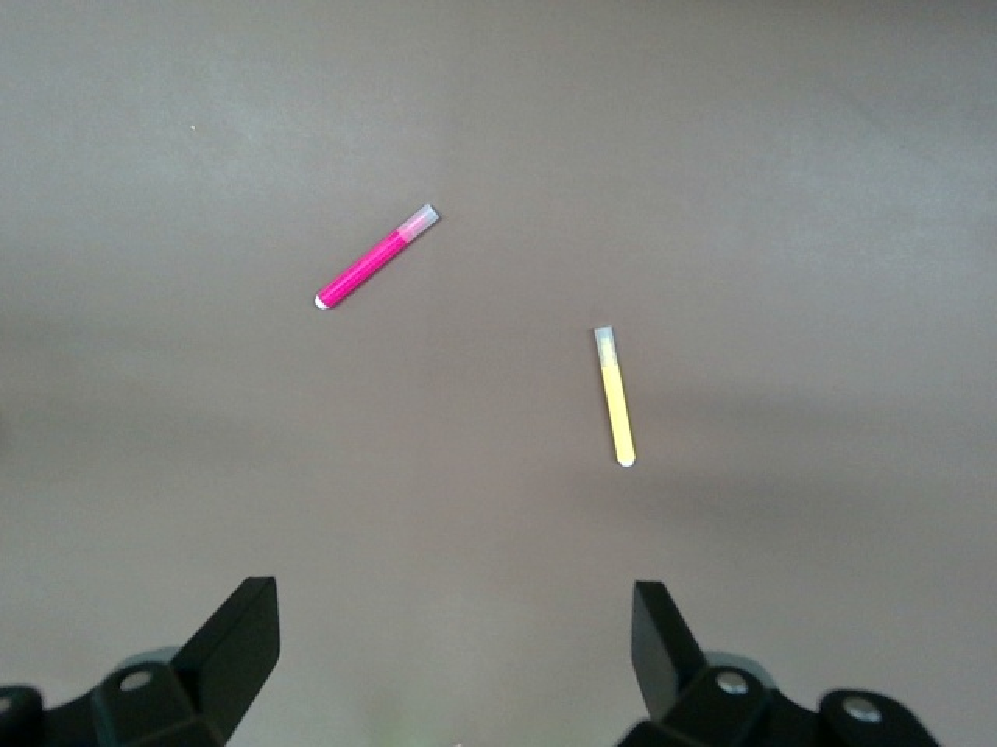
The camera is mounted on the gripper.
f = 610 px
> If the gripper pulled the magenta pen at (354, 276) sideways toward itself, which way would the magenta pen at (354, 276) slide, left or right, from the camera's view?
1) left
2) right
2)
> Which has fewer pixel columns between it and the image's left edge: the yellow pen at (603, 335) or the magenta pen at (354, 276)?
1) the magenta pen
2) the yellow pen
1)
